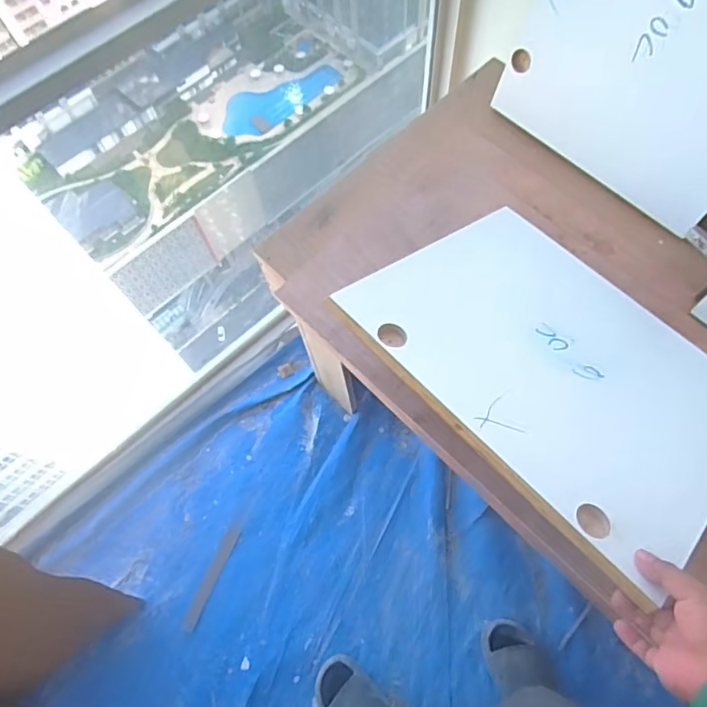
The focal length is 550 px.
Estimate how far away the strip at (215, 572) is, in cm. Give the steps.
Endpoints: (237, 526), (185, 631)
Real span ≈ 27.9 cm
Span in the image = √((237 - 185)² + (631 - 526)²) = 117 px
Distance = focal length × real span / span in the image = 550 × 27.9 / 117 = 131.2 cm
